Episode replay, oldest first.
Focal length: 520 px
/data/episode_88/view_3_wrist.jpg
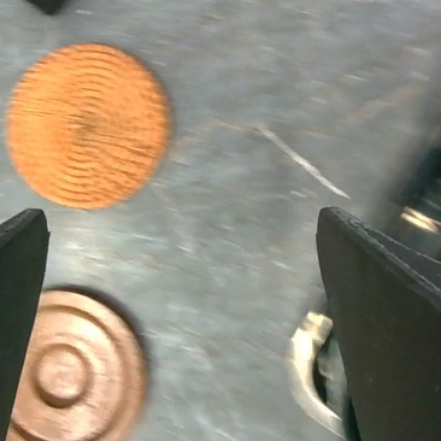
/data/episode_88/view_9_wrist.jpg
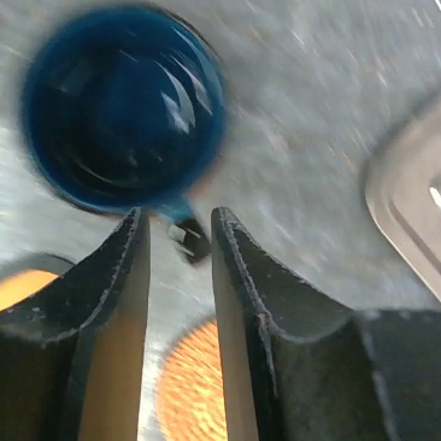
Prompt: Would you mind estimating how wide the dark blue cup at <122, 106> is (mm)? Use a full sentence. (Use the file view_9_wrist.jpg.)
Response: In reality, the dark blue cup at <122, 106> is 82 mm wide.

